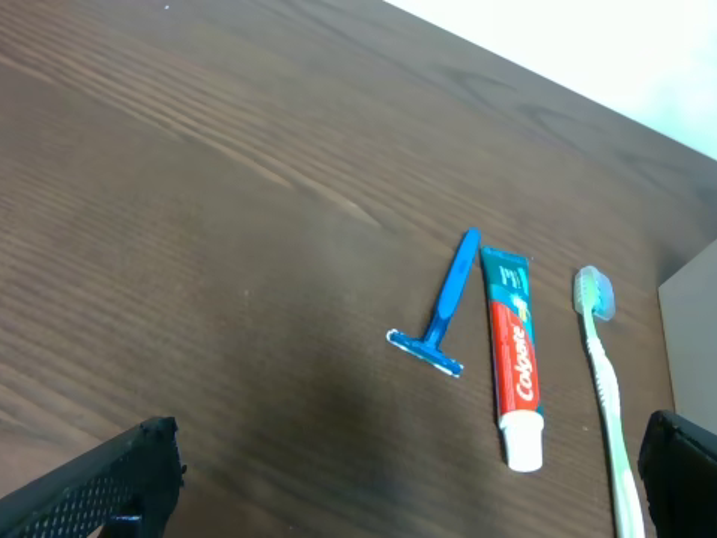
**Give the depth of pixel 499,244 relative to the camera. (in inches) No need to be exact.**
Somewhere near 13 inches.

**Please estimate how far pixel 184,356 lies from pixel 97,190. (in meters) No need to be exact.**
Close to 0.11 meters.

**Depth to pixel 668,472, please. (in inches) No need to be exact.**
I'd say 3 inches.

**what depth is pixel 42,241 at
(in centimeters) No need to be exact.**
About 25 centimeters.

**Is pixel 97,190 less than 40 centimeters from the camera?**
Yes

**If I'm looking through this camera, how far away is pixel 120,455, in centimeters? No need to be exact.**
That's 8 centimeters.

